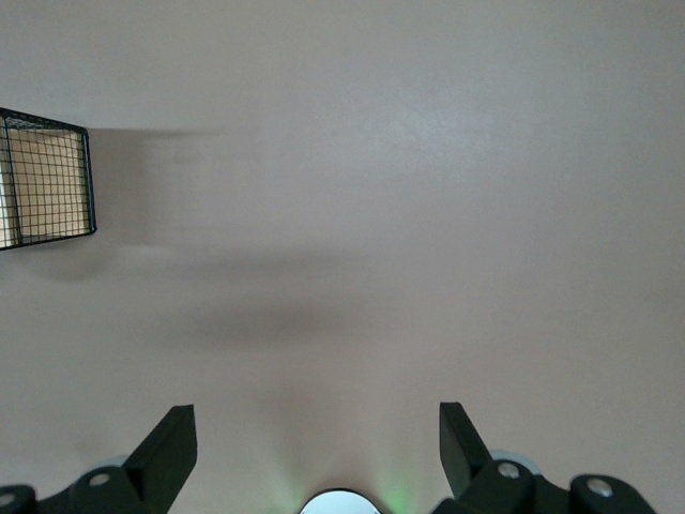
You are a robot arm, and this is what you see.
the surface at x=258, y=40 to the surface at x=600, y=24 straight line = 47 cm.
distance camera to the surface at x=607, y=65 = 57 cm.
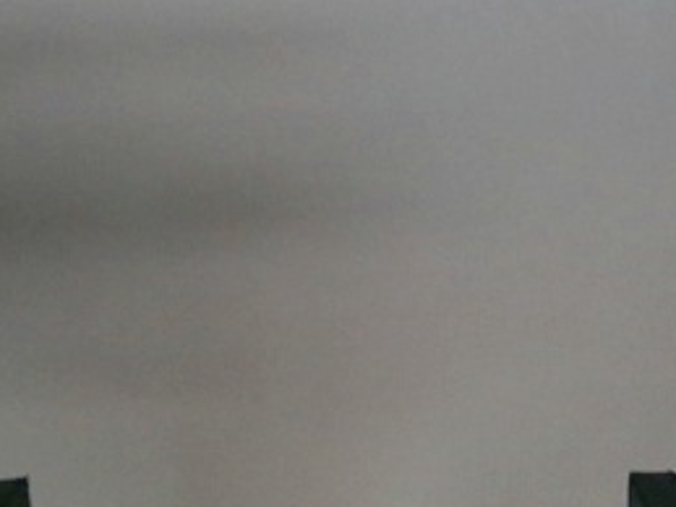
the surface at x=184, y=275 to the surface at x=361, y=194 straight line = 13 cm.
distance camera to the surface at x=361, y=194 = 65 cm.
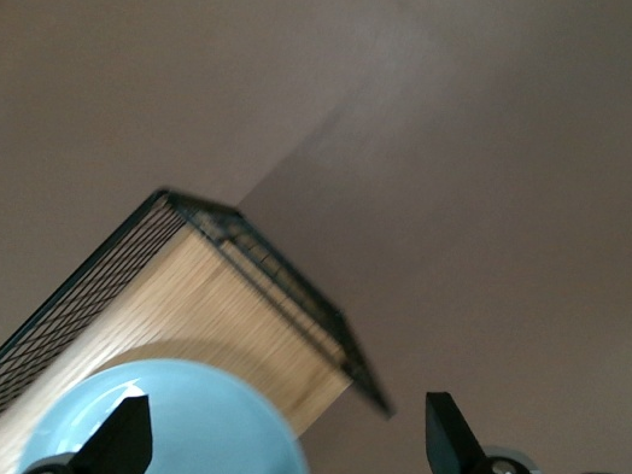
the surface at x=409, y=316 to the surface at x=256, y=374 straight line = 21 cm.
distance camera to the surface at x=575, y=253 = 48 cm.
